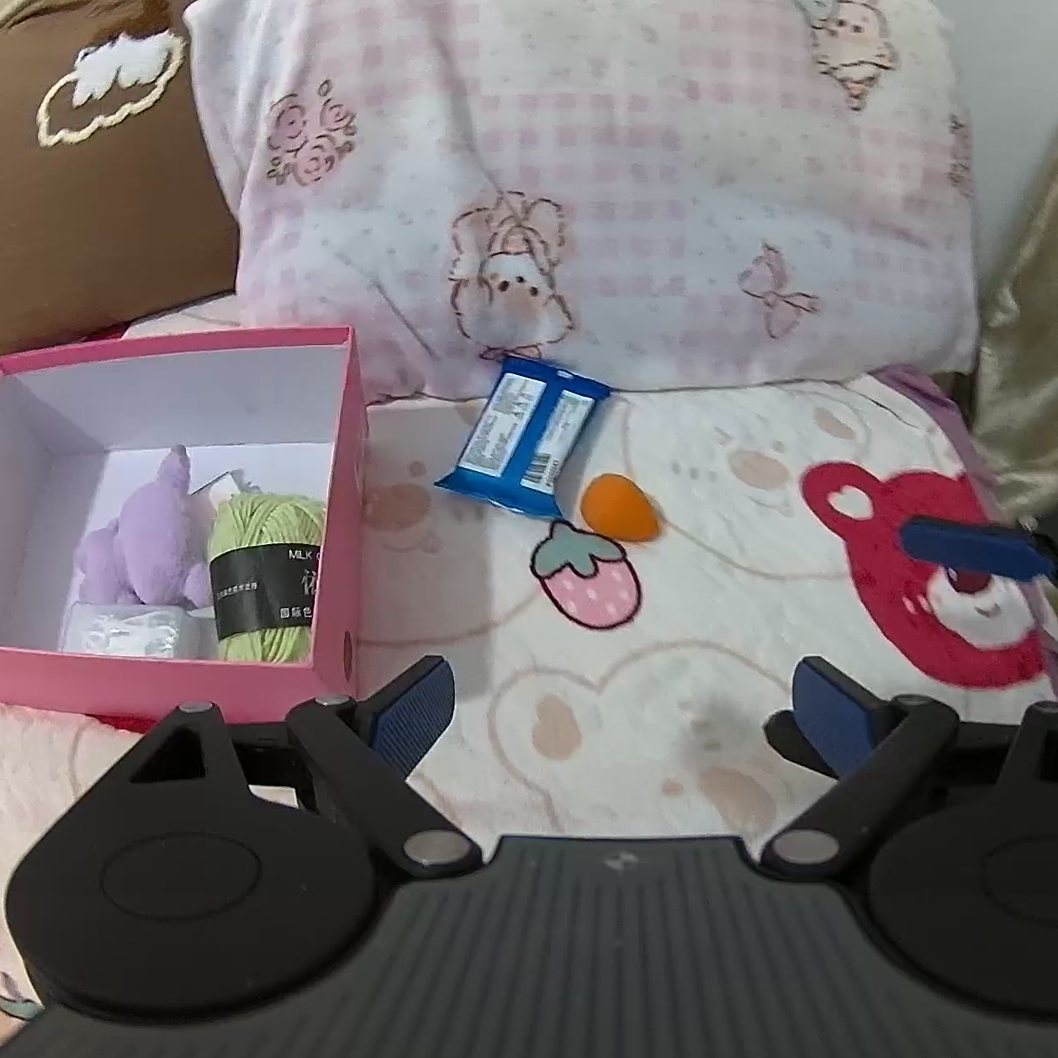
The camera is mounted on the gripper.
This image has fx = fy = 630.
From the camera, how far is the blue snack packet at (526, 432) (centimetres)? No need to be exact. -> 42 centimetres
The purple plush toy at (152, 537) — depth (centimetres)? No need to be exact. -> 30 centimetres
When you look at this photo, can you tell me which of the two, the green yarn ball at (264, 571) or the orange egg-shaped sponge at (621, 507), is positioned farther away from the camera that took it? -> The orange egg-shaped sponge
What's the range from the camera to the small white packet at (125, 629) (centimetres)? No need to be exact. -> 28 centimetres
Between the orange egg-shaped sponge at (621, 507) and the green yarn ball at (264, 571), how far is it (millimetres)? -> 219 millimetres
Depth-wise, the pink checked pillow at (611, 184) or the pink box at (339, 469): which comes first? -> The pink box
